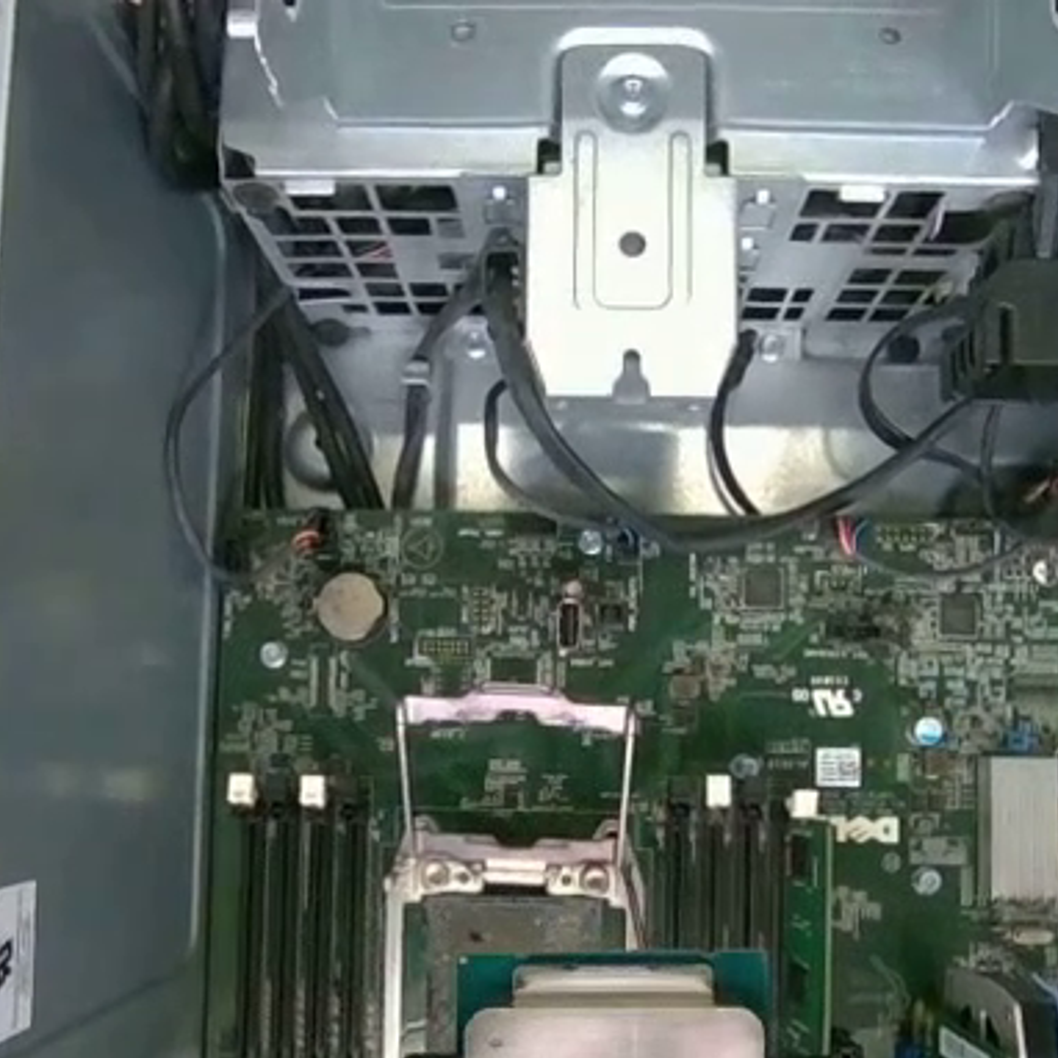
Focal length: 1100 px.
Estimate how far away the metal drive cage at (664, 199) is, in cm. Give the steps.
Actual span ≈ 18.4 cm
Endpoints: (234, 199), (995, 199)
Apparent span = 995 - 234 = 761 px
Distance from the camera = focal length * actual span / apparent span = 1100 * 18.4 / 761 = 26.6 cm
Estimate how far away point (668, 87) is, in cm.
25.5
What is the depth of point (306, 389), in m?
0.341
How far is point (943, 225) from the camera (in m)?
0.274
